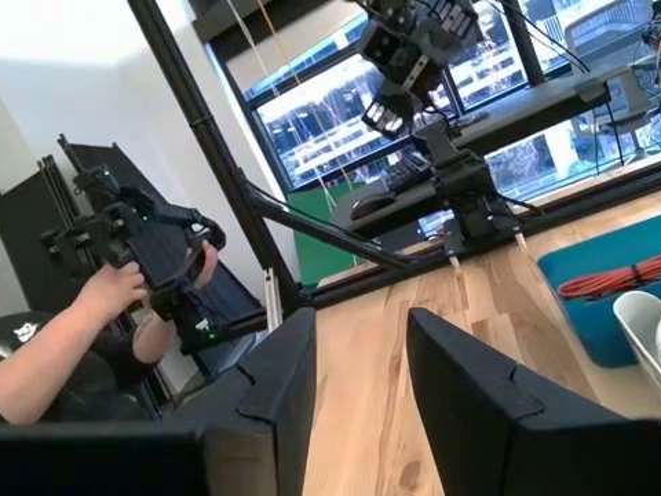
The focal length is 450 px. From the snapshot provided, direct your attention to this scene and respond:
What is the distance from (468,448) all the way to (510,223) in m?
0.702

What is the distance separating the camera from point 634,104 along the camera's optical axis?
245.0cm

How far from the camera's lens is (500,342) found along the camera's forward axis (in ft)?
1.559

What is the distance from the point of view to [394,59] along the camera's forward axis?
1.886ft

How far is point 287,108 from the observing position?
366.2 centimetres

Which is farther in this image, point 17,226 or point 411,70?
point 17,226

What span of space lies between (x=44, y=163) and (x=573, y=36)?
337.6 centimetres

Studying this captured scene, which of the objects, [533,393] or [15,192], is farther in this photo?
[15,192]

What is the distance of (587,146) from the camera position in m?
3.043

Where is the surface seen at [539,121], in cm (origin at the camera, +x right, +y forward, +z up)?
(46.6, 100.0, 28.2)

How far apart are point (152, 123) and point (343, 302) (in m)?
3.007

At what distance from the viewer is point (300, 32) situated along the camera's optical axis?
3493 mm

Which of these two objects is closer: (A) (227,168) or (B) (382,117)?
(B) (382,117)

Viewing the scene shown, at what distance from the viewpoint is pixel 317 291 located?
34.40 inches

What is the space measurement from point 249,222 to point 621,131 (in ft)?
8.751

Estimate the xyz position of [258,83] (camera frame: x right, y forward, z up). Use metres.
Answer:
(-0.592, 3.640, 1.345)

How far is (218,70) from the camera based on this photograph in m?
3.560
